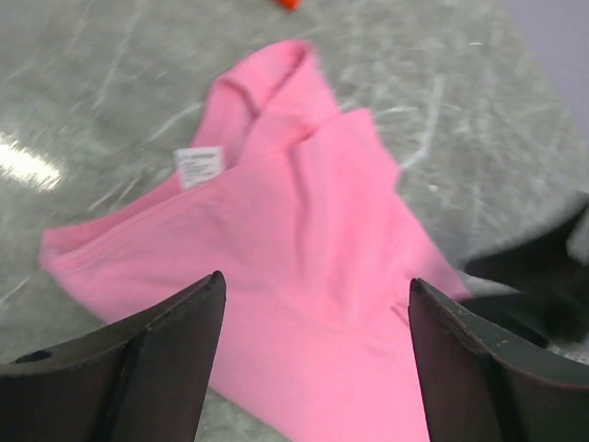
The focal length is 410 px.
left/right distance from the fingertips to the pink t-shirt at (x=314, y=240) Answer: Left 1.1 cm.
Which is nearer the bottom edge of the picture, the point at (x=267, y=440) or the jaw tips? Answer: The point at (x=267, y=440).
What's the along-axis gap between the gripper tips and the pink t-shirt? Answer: ~13.6 cm.
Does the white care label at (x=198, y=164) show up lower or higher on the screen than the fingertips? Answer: Higher.
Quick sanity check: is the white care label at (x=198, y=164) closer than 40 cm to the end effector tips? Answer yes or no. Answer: Yes.
